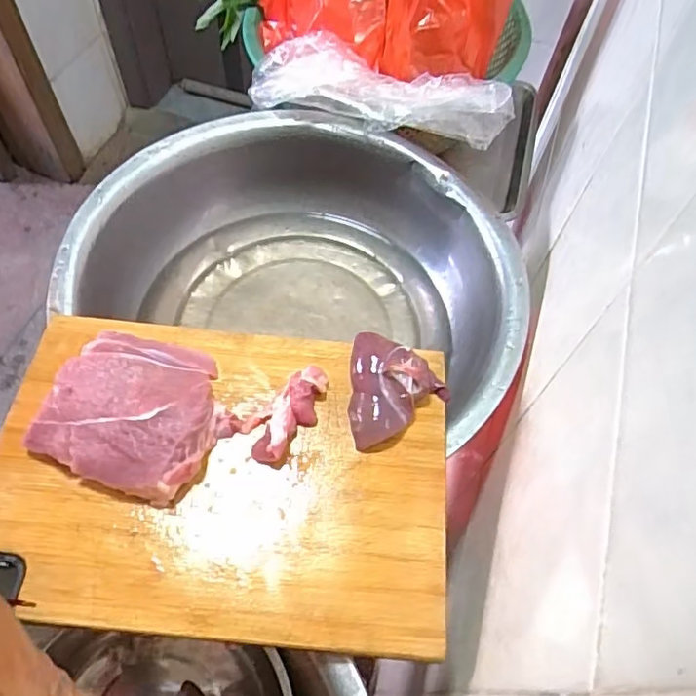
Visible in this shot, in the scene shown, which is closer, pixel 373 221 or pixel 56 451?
pixel 56 451

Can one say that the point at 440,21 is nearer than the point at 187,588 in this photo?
No

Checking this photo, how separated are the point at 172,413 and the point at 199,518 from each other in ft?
0.249

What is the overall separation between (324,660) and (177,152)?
0.508 metres

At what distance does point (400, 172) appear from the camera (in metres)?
0.651

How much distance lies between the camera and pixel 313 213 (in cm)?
70.0

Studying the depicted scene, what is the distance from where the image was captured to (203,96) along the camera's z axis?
164.0cm

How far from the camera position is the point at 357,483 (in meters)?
0.417

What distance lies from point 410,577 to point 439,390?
145 millimetres

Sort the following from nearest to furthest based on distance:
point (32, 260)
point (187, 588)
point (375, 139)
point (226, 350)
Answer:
point (187, 588)
point (226, 350)
point (375, 139)
point (32, 260)

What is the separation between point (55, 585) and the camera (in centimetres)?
37.0

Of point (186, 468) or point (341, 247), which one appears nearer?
point (186, 468)

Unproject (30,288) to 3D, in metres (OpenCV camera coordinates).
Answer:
(-0.710, -0.134, 1.279)

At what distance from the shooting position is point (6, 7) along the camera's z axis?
1260 mm

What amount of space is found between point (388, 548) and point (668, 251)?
0.439m

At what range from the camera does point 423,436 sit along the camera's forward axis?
439mm

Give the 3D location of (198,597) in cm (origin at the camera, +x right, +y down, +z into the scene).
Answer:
(-9.7, 16.1, 37.0)

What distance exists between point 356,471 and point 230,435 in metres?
0.098

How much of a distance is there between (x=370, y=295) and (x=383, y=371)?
0.240 meters

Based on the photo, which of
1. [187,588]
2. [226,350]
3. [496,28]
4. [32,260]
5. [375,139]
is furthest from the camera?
[32,260]

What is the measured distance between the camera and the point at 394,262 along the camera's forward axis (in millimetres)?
682

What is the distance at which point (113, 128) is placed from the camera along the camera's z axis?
178.9 cm

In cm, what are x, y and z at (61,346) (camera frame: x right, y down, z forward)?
(-23.2, -0.1, 46.3)
